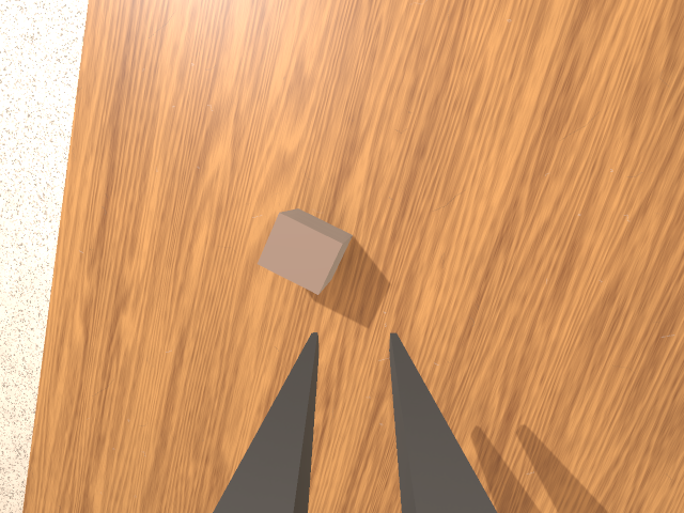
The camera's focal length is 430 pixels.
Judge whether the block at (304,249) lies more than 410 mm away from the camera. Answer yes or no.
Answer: no
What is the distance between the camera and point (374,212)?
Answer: 274 mm
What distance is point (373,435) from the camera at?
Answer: 299 mm
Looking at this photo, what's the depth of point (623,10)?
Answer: 234 mm
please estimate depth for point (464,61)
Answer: 251 mm
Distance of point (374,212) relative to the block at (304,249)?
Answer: 58 mm
